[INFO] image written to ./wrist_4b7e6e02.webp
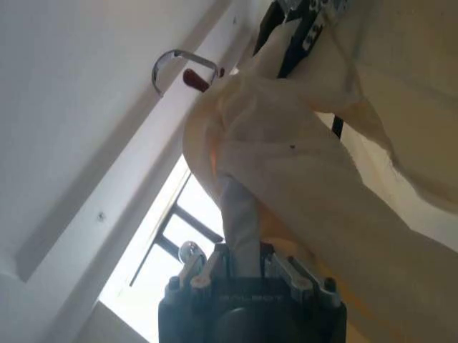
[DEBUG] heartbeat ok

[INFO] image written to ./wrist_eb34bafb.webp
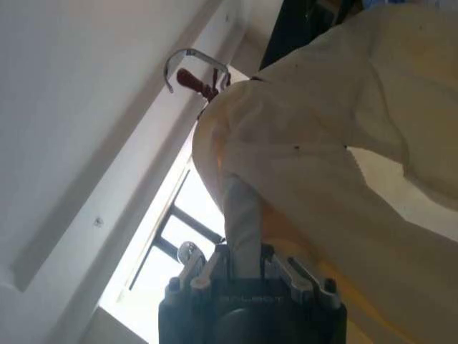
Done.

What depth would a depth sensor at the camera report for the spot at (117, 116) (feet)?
About 9 feet
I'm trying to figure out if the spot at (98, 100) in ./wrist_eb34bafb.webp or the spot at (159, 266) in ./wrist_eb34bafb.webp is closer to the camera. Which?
The spot at (98, 100) in ./wrist_eb34bafb.webp
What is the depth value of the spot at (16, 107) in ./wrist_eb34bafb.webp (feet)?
About 5 feet
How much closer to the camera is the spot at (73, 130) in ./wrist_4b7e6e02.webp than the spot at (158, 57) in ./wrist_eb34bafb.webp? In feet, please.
3 feet
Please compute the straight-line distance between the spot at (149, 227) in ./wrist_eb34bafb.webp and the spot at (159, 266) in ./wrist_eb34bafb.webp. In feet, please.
About 3 feet
